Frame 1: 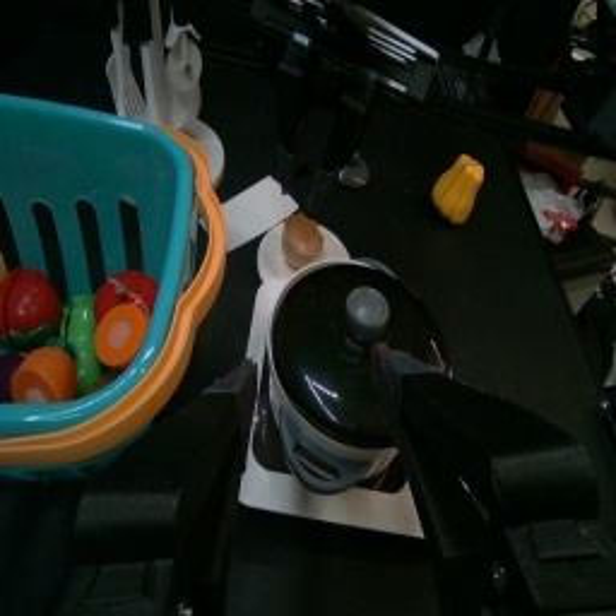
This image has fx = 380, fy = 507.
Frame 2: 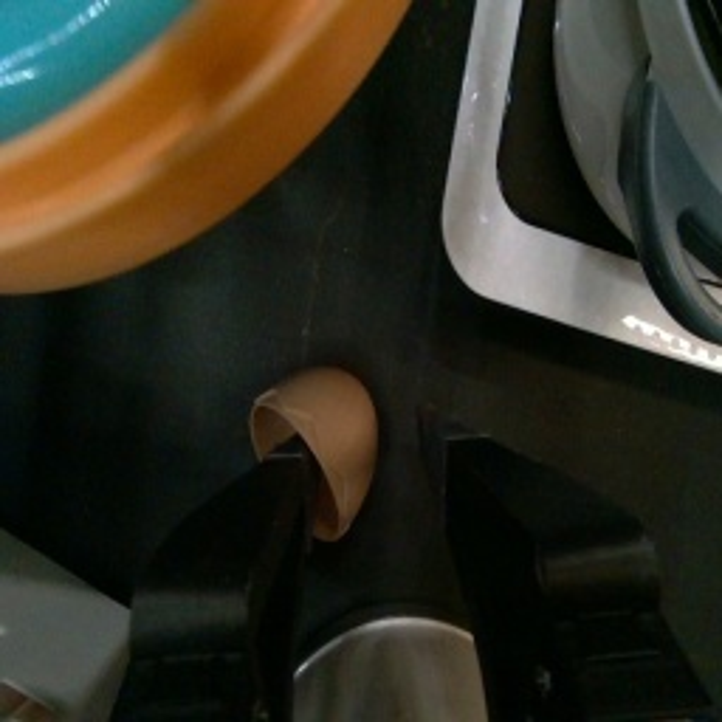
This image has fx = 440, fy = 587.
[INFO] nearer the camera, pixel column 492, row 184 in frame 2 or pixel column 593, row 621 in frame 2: Pixel column 593, row 621 in frame 2.
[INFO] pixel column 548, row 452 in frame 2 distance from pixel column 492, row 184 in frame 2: 7.1 centimeters.
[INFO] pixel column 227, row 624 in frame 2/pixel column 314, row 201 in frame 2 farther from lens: Pixel column 314, row 201 in frame 2.
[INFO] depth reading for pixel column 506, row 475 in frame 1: 7.2 centimeters.
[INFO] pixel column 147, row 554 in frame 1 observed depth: 6.9 centimeters.
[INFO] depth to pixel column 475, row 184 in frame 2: 13.6 centimeters.
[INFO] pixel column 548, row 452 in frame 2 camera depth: 15.3 centimeters.
